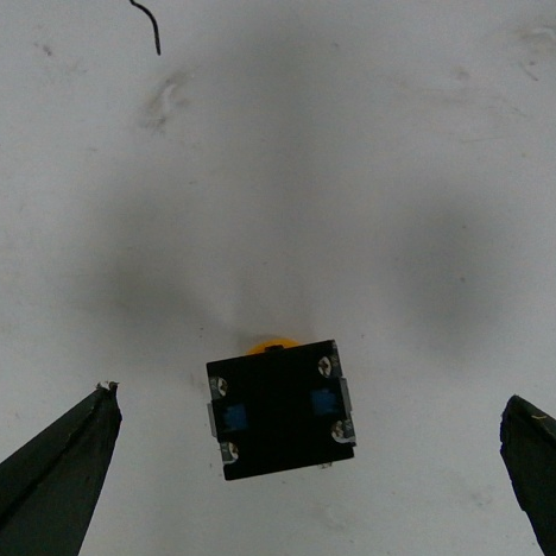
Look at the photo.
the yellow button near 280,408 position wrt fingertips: Left 0.004 m; down 0.015 m; forward 0.010 m
